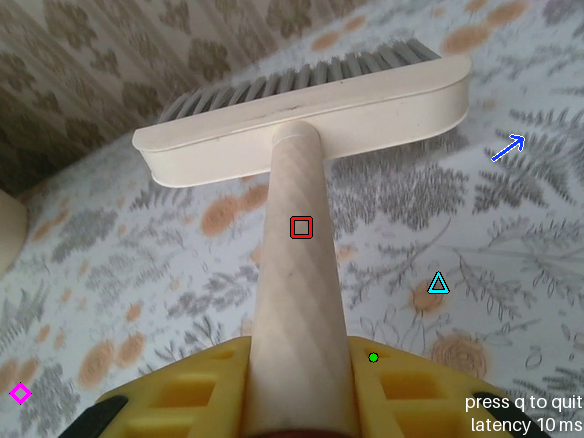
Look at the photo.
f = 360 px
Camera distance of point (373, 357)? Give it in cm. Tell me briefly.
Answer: 8.1 centimetres or so.
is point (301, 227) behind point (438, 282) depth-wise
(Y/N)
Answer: N
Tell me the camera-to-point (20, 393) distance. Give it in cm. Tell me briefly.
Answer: Roughly 34.5 centimetres from the viewpoint.
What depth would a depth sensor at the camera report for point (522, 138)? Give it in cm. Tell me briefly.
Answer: Close to 24.0 centimetres.
